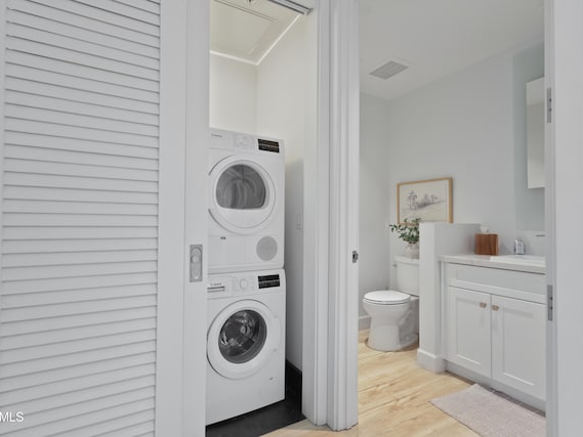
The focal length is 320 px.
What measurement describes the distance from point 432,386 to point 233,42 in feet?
9.71

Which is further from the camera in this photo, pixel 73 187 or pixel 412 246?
pixel 412 246

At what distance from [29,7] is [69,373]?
4.14 feet

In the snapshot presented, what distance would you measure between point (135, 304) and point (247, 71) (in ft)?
7.65

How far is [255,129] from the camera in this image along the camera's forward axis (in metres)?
2.86

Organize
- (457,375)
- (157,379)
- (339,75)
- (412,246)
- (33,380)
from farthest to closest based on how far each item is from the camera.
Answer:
(412,246)
(457,375)
(339,75)
(157,379)
(33,380)

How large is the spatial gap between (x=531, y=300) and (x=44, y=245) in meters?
2.51

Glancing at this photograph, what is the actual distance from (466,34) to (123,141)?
8.67 feet

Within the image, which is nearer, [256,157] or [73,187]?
[73,187]

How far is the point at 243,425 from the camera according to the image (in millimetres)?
1783

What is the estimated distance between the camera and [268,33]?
2.44 meters

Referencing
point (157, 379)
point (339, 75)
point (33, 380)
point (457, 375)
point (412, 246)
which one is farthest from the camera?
point (412, 246)

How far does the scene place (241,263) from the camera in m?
1.91

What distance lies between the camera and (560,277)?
503mm

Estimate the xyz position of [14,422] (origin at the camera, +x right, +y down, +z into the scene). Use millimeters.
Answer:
(-900, 663, 1003)

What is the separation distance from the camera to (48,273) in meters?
1.07

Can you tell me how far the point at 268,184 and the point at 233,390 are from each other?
4.02 ft

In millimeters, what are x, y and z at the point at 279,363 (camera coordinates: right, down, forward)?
(-79, 900, 1982)

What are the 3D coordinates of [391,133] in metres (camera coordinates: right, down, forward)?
(1.15, -0.98, 3.75)

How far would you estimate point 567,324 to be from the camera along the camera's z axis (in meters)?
0.49

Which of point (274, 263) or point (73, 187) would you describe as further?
point (274, 263)

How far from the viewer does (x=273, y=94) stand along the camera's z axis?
2.53m

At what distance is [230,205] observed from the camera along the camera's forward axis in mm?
1924
